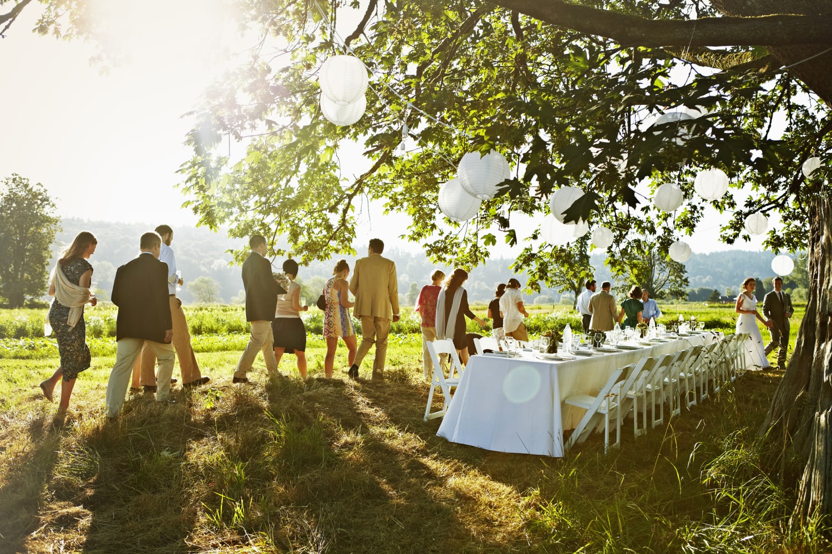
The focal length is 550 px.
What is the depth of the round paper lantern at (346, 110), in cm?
453.9
